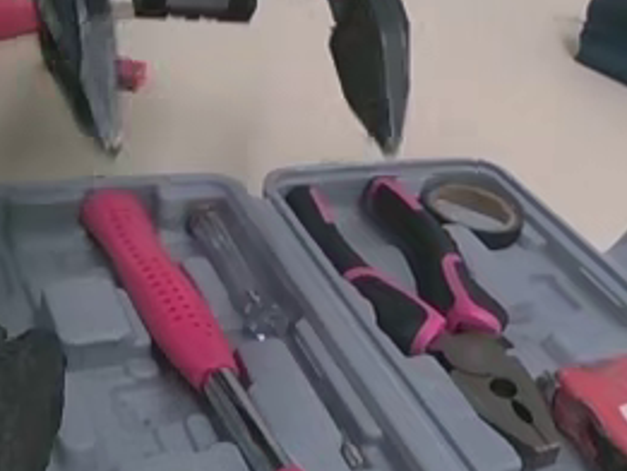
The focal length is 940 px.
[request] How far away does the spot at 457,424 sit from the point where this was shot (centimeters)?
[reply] Approximately 28.5 cm.
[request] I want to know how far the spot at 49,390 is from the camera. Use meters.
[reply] Close to 0.098 m.
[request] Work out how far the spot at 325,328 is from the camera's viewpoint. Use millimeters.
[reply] Approximately 310 mm.
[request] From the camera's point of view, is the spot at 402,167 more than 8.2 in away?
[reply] yes
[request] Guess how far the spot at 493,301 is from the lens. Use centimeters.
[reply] Maybe 34.5 cm.
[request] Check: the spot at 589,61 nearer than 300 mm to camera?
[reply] no
